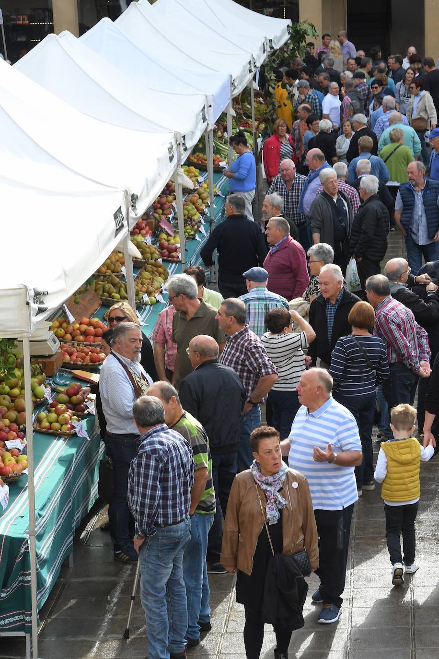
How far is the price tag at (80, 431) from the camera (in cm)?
1371.9
